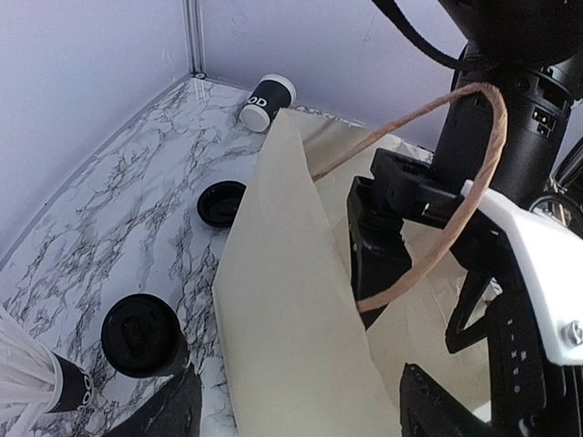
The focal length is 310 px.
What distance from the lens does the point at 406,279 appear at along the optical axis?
11.1 centimetres

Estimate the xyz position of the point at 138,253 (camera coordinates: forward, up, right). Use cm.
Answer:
(43.5, -4.5, -24.6)

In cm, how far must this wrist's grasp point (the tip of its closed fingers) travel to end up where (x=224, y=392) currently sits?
30.8

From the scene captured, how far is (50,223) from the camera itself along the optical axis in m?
0.445

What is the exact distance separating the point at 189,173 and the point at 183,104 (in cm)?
23.4

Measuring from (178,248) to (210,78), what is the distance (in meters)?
0.569

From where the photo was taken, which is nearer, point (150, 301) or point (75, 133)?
point (150, 301)

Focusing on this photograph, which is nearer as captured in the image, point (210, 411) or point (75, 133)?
point (210, 411)

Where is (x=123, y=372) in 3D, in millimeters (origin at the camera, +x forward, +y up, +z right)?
(244, -145, -170)

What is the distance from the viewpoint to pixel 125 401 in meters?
0.313

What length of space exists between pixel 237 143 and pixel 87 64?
359 mm

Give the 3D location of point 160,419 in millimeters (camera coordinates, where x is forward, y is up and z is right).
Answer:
(63, -50, -35)

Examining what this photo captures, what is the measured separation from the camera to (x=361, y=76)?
2.093 ft

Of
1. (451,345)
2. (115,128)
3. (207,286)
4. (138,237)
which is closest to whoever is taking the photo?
(451,345)

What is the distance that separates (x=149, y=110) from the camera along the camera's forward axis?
636 millimetres

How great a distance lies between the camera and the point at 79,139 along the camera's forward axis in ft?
1.696

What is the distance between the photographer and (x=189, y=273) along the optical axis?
1.400 feet

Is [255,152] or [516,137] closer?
[516,137]

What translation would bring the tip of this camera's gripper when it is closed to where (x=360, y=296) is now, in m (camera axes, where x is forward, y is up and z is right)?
(0.036, 0.022, 0.026)

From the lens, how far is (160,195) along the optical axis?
50.1 centimetres

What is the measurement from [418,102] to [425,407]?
0.687 meters

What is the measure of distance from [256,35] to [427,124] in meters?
0.463

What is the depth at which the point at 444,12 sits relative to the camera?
0.448 meters

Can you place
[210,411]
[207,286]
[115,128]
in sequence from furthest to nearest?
1. [115,128]
2. [207,286]
3. [210,411]

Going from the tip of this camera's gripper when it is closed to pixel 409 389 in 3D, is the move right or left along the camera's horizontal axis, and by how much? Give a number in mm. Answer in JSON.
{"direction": "right", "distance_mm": 35}

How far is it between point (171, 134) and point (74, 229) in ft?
0.915

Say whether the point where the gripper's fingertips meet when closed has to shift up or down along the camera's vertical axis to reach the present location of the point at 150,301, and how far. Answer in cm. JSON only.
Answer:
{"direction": "down", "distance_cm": 2.5}
